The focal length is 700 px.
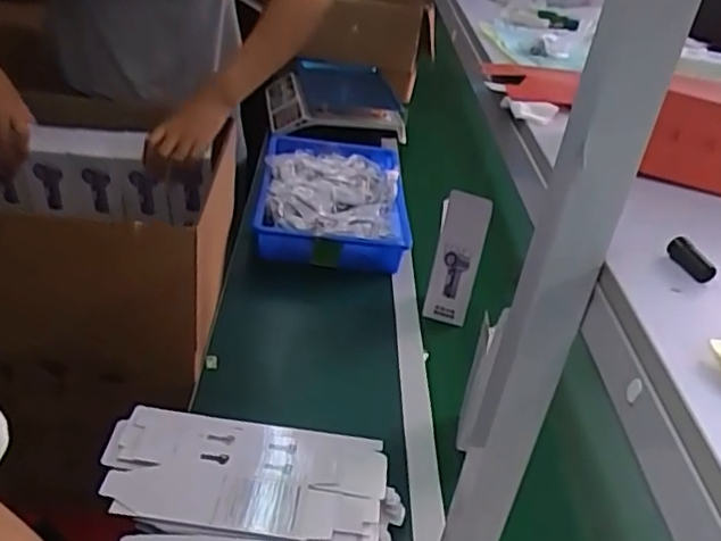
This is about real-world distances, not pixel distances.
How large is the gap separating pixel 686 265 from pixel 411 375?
0.61 metres

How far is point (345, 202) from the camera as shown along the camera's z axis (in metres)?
1.40

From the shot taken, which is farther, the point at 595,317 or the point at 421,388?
the point at 421,388

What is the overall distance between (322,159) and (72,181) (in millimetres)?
570

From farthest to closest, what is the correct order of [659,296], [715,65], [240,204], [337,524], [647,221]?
[240,204] → [715,65] → [337,524] → [647,221] → [659,296]

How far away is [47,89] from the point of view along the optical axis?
1.21 metres

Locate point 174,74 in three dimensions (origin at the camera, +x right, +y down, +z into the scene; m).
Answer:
(-0.311, -0.328, 1.171)

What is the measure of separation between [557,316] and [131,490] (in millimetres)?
476

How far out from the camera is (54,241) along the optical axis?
0.90m

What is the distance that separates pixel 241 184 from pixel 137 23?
381mm

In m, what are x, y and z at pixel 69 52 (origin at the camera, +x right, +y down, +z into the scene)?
(-0.494, -0.370, 1.191)

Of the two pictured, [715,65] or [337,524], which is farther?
[715,65]

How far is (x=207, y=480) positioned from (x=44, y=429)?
357 mm

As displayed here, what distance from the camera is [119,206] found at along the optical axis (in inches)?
43.54

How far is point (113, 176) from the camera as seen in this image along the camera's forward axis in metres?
1.09

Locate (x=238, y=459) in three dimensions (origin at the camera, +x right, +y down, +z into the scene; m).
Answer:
(-0.137, 0.212, 0.786)

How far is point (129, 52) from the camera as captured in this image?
115.7 cm

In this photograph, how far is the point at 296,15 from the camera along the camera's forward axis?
44.82 inches

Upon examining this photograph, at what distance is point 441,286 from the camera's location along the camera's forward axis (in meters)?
1.20

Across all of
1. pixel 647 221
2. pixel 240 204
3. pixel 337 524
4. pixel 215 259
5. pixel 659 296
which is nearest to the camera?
pixel 659 296

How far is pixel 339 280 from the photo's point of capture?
126.2cm

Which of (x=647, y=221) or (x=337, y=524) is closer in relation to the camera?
(x=647, y=221)

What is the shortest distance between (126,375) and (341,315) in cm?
37.0
